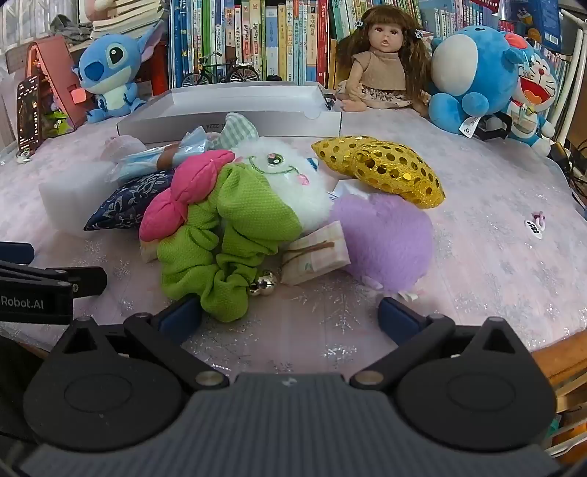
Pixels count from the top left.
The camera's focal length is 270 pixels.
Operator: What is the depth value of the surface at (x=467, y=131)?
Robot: approx. 15.5in
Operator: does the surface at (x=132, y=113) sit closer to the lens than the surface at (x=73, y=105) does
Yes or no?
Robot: yes
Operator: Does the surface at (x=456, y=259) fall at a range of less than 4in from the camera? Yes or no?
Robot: no
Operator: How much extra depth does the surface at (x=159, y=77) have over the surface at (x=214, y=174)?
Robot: approx. 14.5in
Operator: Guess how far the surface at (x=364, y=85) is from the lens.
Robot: approx. 18.2in
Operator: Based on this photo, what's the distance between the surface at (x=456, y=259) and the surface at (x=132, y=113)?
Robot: approx. 17.5in
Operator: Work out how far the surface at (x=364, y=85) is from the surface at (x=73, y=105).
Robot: approx. 24.9in
